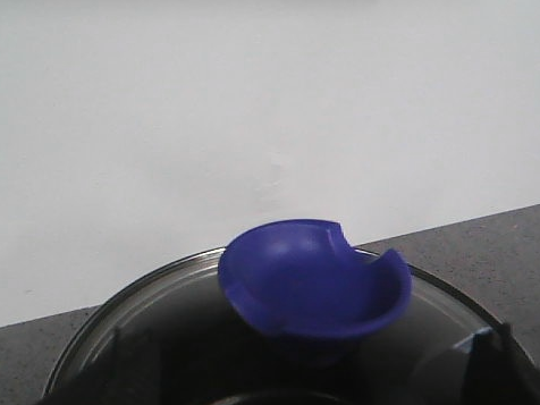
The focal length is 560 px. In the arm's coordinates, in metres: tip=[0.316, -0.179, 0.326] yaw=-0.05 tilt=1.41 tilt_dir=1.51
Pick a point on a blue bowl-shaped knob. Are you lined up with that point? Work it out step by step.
Blue bowl-shaped knob: at (313, 278)
Going straight down, the gripper lands: below the picture
Offset right in the picture: about 0.002 m
Offset up in the picture: about 0.061 m
Picture right, in the arm's axes = (cos(yaw), sin(yaw)) = (cos(-0.05), sin(-0.05)) = (0.999, -0.050)
Picture up, in the arm's axes = (-sin(yaw), cos(yaw)) = (0.050, 0.999)
Move = offset right * picture right + offset up * picture up = 0.002 * (0.999, -0.050) + 0.061 * (0.050, 0.999) = (0.005, 0.061) m
Goal = tip + move = (0.316, -0.179) + (0.005, 0.061) = (0.321, -0.118) m
Length of the move = sqrt(0.005^2 + 0.061^2) = 0.061 m
Lined up (within 0.02 m)? 0.061 >= 0.02, so no
